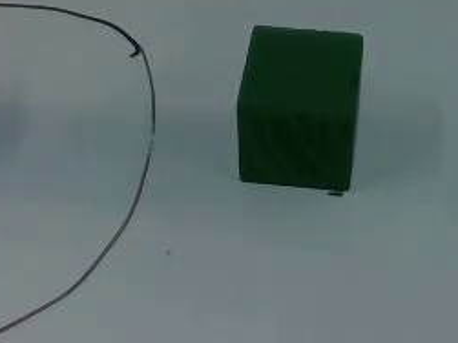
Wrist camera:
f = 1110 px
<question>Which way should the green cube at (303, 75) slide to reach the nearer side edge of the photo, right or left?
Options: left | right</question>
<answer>right</answer>
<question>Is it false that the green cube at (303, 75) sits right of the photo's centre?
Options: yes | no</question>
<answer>no</answer>
